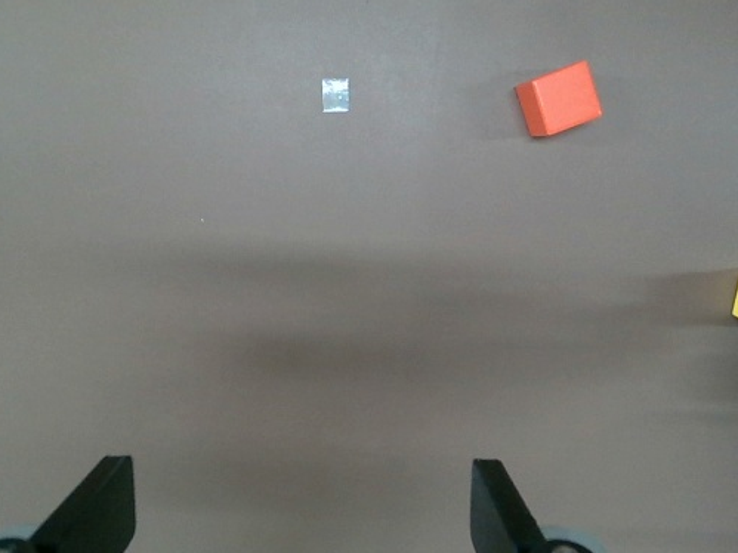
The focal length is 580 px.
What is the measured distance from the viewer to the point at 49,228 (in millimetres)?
541

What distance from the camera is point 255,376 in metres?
0.581

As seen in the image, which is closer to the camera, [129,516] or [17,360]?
[129,516]

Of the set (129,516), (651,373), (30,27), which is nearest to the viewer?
(129,516)

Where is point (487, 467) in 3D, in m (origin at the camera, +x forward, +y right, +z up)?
(0.151, 0.030, -0.049)

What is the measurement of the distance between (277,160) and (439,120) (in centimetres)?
15.7

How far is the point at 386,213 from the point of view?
552 mm

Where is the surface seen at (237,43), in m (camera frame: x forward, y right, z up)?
(0.511, -0.121, 0.214)

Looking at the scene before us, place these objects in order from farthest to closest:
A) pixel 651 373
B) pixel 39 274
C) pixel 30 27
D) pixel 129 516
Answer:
pixel 651 373
pixel 39 274
pixel 30 27
pixel 129 516

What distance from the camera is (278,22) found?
0.509 meters

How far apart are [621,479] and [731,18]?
464 mm

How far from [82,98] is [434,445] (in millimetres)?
487

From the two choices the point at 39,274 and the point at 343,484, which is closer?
the point at 39,274

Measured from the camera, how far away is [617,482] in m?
0.622

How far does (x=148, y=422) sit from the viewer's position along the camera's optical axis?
23.12 inches

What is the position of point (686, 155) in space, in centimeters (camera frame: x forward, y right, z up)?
(55.2, 30.1, 11.5)

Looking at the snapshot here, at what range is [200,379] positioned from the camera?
1.902 ft

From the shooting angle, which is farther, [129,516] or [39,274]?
[39,274]

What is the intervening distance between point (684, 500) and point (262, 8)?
2.157ft

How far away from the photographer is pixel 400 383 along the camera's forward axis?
58.9cm

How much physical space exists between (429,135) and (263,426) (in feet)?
1.104

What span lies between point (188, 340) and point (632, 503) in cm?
49.6

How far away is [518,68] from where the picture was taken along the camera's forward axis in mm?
528
